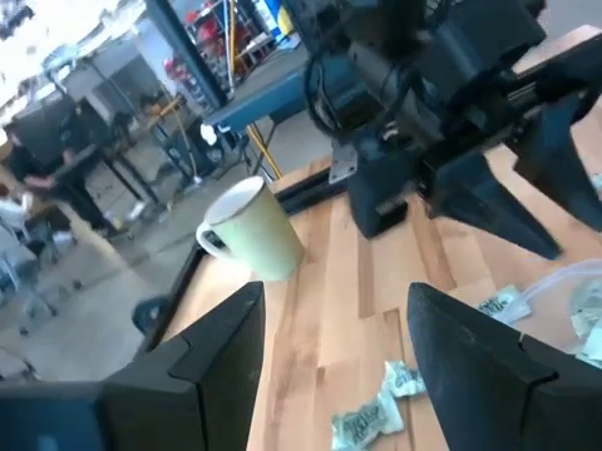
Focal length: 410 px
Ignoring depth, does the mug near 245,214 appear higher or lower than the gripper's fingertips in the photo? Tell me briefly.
The mug near 245,214 is higher in the photo.
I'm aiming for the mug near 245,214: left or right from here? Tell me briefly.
Left, that's it.
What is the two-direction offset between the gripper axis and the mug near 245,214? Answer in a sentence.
It's 7.9 centimeters left and 9.6 centimeters down in the gripper's frame.
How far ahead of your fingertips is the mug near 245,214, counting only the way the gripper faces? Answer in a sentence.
That'd be 37.2 centimeters.
